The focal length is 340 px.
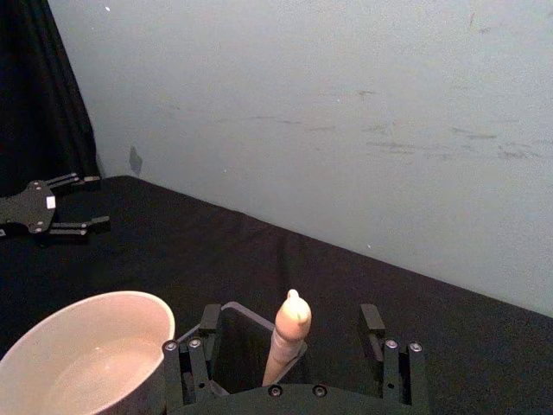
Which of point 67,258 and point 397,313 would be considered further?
point 67,258

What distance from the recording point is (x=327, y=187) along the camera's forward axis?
1.600 ft

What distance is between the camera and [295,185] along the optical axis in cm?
52.6

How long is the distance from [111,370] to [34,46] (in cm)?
85.9

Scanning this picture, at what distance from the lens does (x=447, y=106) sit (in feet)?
1.144

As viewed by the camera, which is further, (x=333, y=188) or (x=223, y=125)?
(x=223, y=125)

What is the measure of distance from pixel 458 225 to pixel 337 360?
206mm

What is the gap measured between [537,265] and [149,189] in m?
0.711

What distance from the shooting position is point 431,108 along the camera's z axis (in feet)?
1.178

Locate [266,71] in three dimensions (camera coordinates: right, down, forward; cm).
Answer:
(-1.1, -19.3, 48.0)

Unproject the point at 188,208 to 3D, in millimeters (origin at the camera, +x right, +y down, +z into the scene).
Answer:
(-167, 2, 665)

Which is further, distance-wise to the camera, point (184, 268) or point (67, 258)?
point (67, 258)

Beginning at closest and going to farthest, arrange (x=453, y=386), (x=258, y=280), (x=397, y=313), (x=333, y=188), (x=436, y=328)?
(x=453, y=386) → (x=436, y=328) → (x=397, y=313) → (x=258, y=280) → (x=333, y=188)

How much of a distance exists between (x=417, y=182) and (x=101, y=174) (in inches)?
36.31

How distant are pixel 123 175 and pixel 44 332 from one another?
64.0 cm

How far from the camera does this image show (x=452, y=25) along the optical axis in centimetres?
31.9

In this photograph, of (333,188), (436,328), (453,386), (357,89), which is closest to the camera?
(453,386)

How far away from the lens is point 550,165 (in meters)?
0.311

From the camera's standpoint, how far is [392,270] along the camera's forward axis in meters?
0.441

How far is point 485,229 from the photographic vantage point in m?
0.369

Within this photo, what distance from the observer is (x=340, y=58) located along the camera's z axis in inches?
15.88

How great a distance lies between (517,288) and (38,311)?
22.05 inches

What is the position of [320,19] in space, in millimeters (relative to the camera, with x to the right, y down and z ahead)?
(55, -223, 400)
